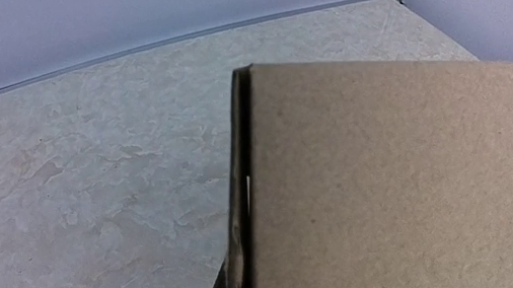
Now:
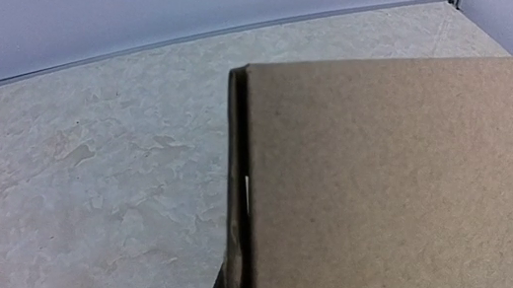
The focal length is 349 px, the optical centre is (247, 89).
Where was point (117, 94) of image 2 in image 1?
[78, 108]
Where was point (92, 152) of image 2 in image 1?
[59, 168]
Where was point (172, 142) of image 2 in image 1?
[139, 151]
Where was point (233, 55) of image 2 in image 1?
[189, 62]
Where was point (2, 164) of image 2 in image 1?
out of view
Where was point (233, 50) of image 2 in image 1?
[188, 57]
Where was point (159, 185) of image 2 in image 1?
[132, 195]
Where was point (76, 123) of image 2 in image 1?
[39, 141]
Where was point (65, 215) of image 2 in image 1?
[41, 235]
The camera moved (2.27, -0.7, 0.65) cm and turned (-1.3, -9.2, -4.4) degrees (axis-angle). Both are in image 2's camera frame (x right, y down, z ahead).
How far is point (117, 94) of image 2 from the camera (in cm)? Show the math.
In image 1: (78, 108)
Lens distortion: too large to triangulate
Estimated depth ≈ 48.6 cm
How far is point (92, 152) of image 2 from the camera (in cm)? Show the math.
In image 1: (59, 168)
Lens distortion: too large to triangulate
Estimated depth ≈ 40.7 cm
